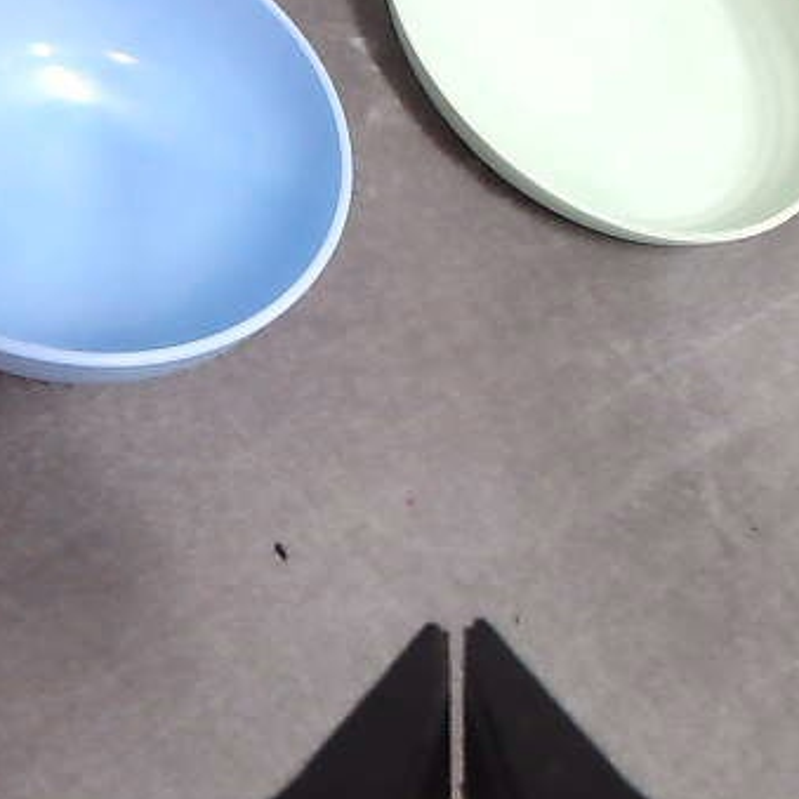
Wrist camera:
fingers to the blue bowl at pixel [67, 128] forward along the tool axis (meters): 0.22
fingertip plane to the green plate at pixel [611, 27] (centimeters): 36
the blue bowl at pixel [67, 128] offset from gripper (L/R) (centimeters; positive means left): 12
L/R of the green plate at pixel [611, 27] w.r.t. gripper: right
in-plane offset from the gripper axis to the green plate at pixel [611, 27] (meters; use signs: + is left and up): [-0.06, 0.06]
